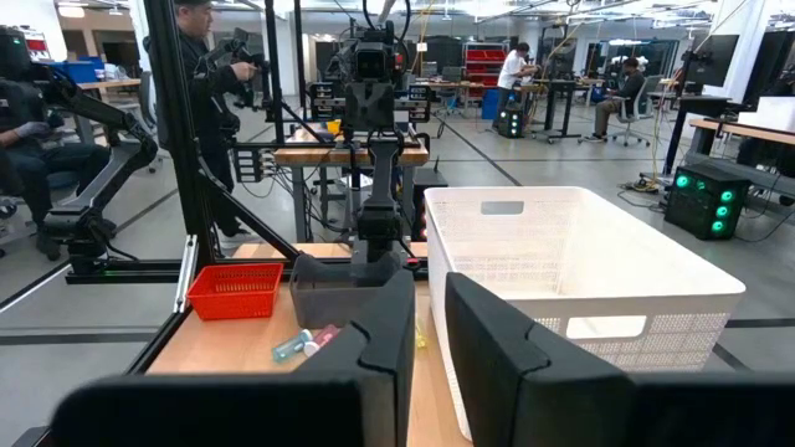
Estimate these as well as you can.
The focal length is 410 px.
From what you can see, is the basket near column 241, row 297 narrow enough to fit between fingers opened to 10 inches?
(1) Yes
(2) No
1

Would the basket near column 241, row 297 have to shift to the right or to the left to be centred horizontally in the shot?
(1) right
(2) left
1

